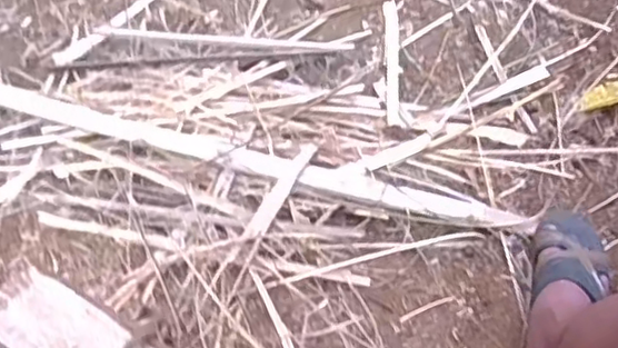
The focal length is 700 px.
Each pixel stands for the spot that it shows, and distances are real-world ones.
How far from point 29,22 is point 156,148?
1.404ft

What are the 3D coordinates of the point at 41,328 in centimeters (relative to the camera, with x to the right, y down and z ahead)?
(-29.9, 17.7, 84.0)

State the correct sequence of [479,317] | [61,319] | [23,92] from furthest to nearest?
[23,92], [479,317], [61,319]

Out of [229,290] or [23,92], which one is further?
[23,92]

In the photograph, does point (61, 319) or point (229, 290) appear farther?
point (229, 290)

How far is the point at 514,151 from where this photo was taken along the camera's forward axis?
1.091 meters

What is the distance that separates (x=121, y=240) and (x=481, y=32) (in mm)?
696

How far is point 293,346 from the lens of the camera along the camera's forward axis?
2.996 feet

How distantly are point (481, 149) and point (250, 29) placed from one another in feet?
1.479

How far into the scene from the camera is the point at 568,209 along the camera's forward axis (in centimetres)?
101.4

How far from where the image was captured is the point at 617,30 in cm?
124.9

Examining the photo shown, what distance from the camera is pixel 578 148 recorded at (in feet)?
3.546

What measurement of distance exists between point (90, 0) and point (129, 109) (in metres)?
0.318

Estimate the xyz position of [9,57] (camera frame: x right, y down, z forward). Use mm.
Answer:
(-492, -195, 1250)

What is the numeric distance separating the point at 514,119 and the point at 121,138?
0.616 metres

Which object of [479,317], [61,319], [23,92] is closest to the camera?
[61,319]

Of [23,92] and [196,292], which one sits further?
[23,92]

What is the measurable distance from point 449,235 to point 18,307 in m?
0.559

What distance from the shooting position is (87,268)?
3.333 feet

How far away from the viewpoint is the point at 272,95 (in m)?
1.130

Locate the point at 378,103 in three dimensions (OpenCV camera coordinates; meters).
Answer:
(0.116, -0.112, 1.116)

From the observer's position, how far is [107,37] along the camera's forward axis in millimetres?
1237

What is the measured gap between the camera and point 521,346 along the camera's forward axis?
34.86 inches
